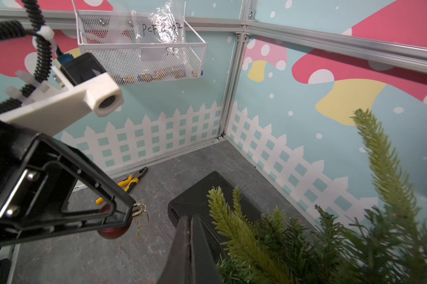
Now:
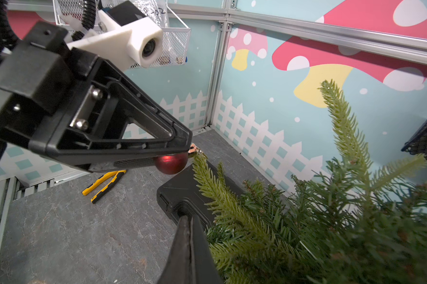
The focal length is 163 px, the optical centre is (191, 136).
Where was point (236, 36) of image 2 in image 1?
[253, 47]
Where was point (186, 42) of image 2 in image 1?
[203, 57]
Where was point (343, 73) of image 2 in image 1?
[375, 90]
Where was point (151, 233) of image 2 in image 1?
[161, 248]
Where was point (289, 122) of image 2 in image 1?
[310, 138]
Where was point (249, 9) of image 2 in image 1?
[267, 20]
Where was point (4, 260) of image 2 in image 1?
[21, 266]
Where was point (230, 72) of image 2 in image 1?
[246, 83]
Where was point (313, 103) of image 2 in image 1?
[337, 120]
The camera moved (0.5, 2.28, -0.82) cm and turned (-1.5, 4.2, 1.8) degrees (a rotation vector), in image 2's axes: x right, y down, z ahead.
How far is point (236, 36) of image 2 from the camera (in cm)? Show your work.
Same point in image 1: (253, 47)
Lens distortion: small, but non-square pixels can throw off triangulation
Depth by eye ≈ 57.8 cm
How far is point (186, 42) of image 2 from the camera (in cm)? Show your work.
Same point in image 1: (203, 57)
Lens distortion: small, but non-square pixels can throw off triangulation
Depth by eye ≈ 39.4 cm
